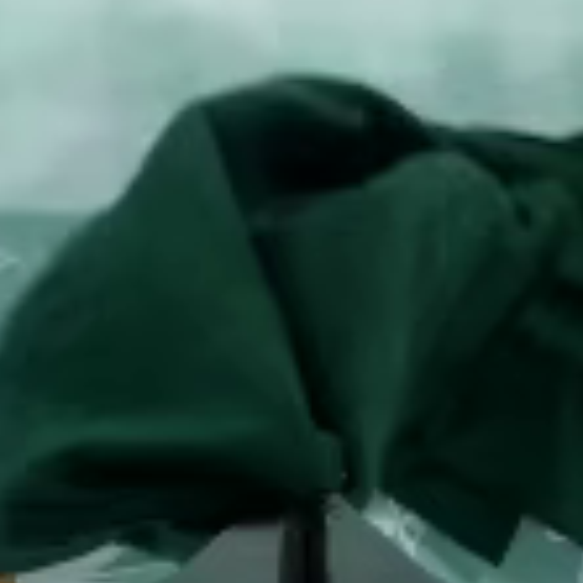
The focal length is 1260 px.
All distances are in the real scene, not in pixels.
d(pixel [386, 517], pixel [344, 70]): 7.3 inches
d(pixel [254, 18], pixel [517, 34]): 5.4 inches
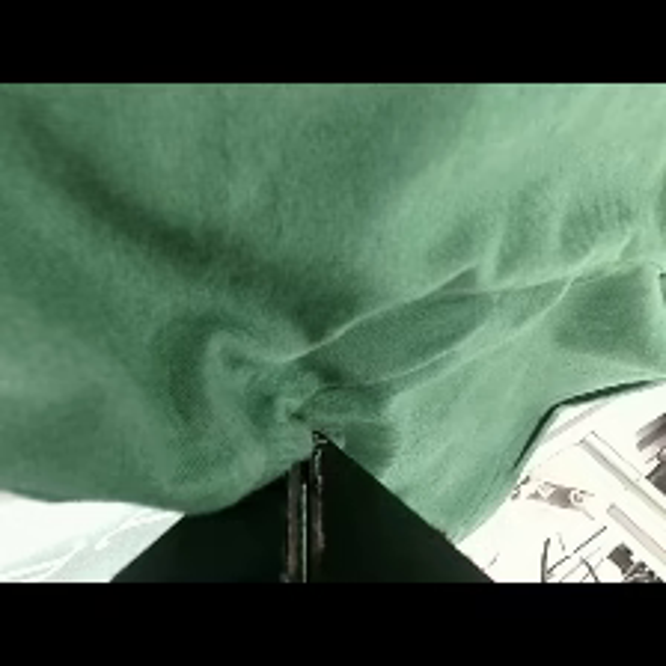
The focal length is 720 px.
d(pixel [227, 334], pixel [60, 272]): 1.2 inches
d(pixel [596, 227], pixel [355, 307]): 3.0 inches
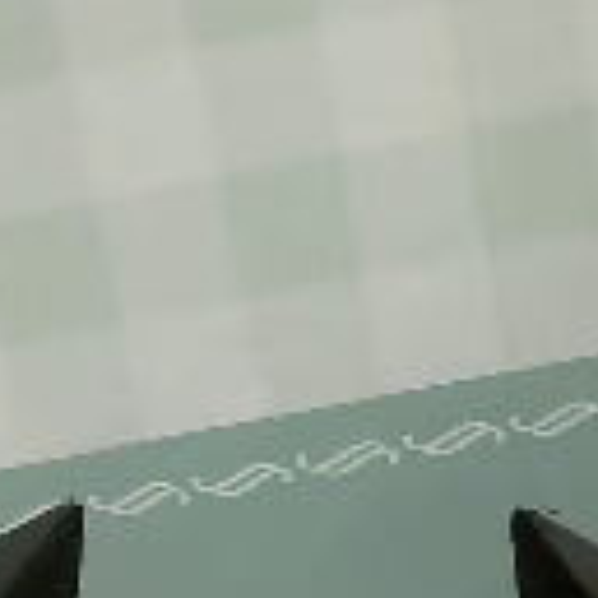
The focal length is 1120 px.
d(pixel [405, 345], pixel [252, 275]): 2.1 inches
d(pixel [146, 567], pixel [419, 164]): 6.2 inches
